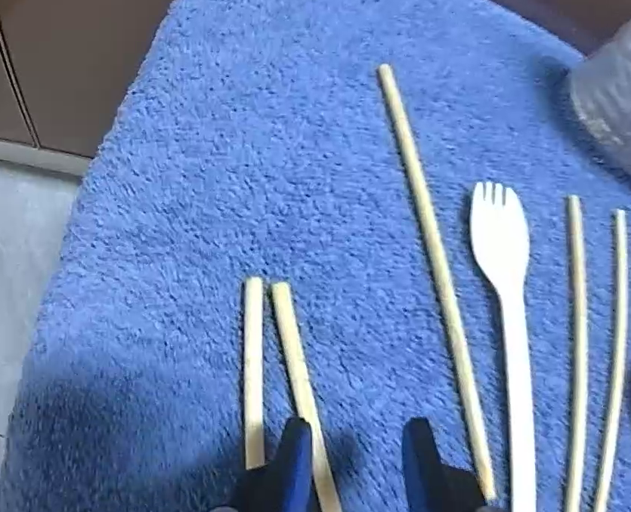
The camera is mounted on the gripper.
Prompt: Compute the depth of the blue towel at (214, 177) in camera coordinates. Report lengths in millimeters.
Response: Roughly 165 mm.

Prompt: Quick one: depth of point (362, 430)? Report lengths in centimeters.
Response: Roughly 14.4 cm.

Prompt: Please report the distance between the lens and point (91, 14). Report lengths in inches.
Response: Roughly 12.9 in.

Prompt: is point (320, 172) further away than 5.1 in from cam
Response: Yes.

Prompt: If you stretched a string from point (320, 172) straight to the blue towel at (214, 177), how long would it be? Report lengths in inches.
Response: Roughly 1.6 in.

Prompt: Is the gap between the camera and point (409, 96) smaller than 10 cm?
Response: No.

